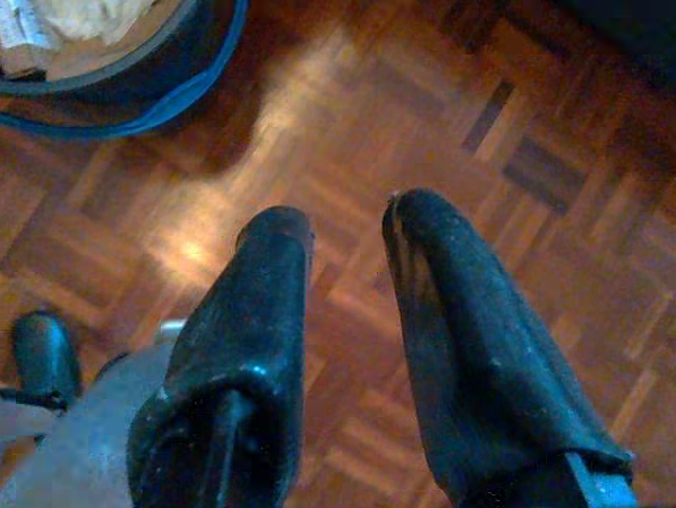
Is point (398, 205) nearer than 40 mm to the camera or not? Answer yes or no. No
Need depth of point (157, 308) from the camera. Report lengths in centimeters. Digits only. 62.5
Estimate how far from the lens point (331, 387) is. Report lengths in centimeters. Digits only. 65.7
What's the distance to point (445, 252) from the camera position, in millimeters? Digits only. 68
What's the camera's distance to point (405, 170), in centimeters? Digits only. 65.2
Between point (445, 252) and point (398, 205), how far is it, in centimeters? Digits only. 1.7
